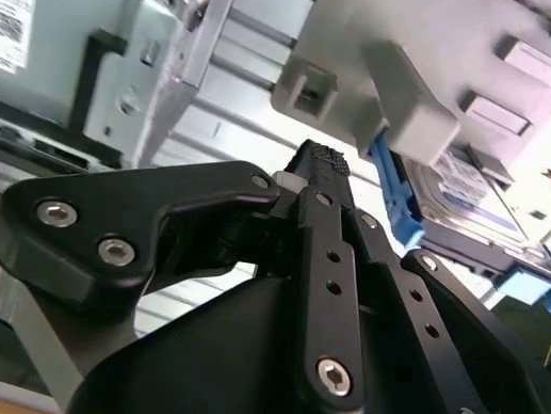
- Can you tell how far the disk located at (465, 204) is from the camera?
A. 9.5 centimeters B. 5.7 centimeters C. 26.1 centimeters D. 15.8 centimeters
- C
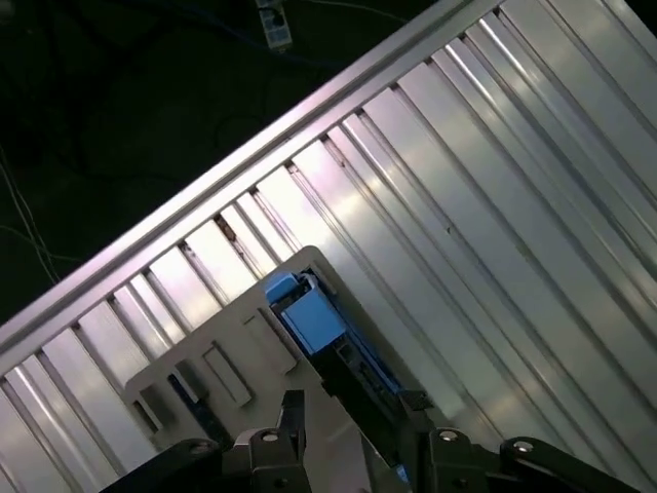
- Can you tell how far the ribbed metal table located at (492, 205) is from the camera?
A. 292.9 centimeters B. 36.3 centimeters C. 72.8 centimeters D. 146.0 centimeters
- B
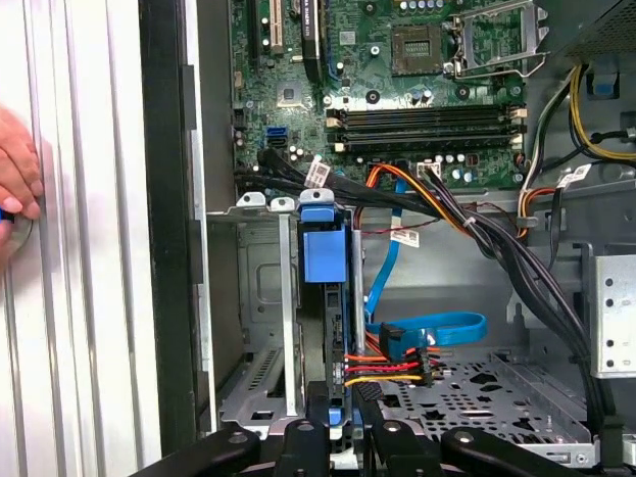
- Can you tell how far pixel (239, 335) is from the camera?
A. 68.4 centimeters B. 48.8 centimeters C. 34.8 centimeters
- C
